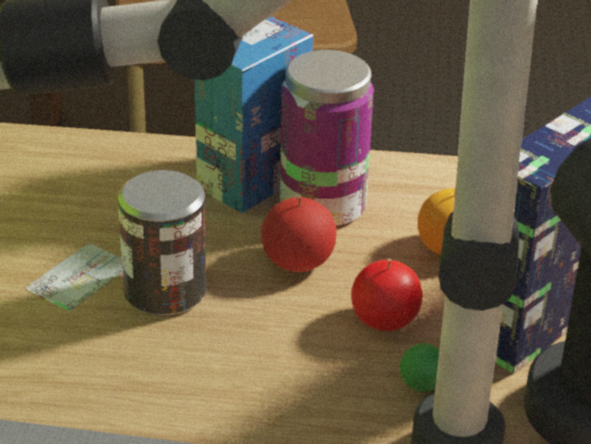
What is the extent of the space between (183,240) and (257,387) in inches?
5.48

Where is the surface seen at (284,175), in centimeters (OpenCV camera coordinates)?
(-1.0, -4.4, 136.4)

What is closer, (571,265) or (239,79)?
(571,265)

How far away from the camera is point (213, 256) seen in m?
1.336

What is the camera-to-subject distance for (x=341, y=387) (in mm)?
1194

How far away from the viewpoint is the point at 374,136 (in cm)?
322.0

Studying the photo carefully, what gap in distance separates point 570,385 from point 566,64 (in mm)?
2470

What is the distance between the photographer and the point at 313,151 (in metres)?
1.322

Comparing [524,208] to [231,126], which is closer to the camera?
[524,208]

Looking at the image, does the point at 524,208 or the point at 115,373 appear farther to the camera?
the point at 115,373

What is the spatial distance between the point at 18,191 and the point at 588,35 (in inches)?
97.58

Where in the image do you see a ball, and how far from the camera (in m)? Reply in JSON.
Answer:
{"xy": [420, 366], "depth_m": 1.167}

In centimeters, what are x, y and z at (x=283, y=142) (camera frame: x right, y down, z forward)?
(-1.2, -7.4, 135.0)

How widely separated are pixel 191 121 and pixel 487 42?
237.7 centimetres

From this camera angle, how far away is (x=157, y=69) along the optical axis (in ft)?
11.289

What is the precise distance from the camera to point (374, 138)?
10.542 ft

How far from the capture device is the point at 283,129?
1342 millimetres

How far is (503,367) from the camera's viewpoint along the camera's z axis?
47.92 inches

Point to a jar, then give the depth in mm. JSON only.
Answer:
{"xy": [327, 131], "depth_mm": 1307}
